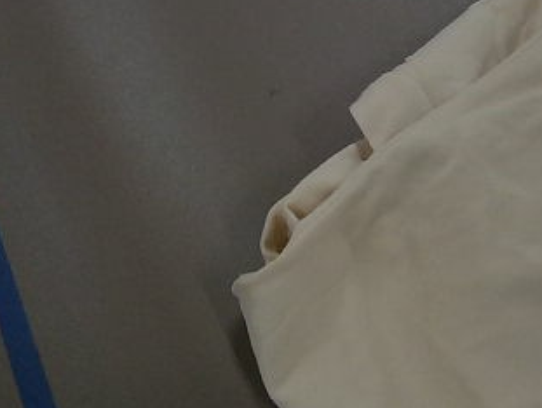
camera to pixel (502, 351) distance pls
Looking through the camera, pixel (502, 351) is about 26.5 centimeters away.
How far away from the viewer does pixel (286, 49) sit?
Pixel (286, 49) has a depth from the camera of 32.8 centimeters.
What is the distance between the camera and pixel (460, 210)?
The depth of pixel (460, 210) is 28.1 centimeters.
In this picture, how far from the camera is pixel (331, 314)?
The camera's distance to pixel (331, 314) comes out to 27.9 centimeters.
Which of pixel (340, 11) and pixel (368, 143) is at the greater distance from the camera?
Comparing pixel (340, 11) with pixel (368, 143), the object at greater depth is pixel (340, 11).
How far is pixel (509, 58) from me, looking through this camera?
The camera's distance to pixel (509, 58) comes out to 29.3 centimeters.
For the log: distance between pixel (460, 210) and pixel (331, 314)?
The 3D distance between pixel (460, 210) and pixel (331, 314) comes to 5.8 centimeters.
